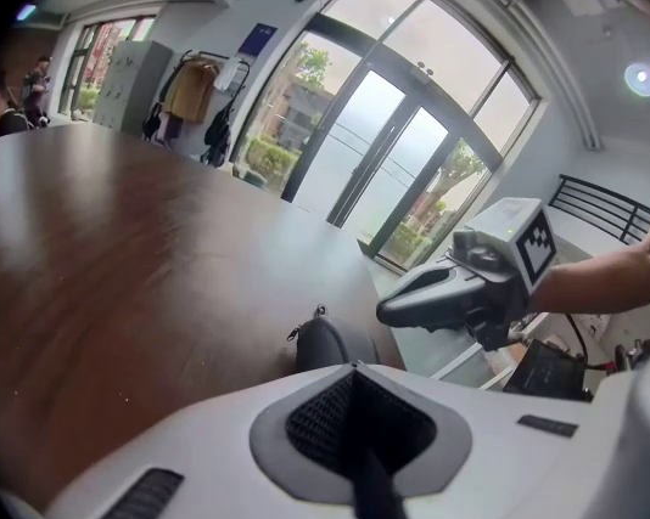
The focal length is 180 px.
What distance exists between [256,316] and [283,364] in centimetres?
5.8

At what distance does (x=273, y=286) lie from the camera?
0.774 feet

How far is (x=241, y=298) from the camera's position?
0.639 ft

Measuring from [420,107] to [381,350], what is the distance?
121.19 inches

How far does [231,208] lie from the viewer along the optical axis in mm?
351

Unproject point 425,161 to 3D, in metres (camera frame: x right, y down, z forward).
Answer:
(1.422, -1.485, 2.298)

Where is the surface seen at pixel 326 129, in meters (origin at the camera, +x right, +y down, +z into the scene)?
(-0.018, -1.724, 2.191)

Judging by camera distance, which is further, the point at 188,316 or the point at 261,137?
the point at 261,137

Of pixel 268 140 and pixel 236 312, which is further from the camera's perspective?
pixel 268 140

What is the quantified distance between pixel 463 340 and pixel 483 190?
246.1 centimetres

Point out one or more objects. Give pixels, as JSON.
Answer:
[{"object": "case", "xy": [323, 347]}]

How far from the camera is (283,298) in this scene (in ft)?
0.74

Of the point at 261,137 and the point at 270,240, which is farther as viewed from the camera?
the point at 261,137

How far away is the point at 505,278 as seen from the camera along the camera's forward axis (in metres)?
0.12

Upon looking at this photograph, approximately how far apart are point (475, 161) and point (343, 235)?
315.4cm

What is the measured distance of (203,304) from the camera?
16.5cm

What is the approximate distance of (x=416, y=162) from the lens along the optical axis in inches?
91.49

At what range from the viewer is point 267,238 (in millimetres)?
324
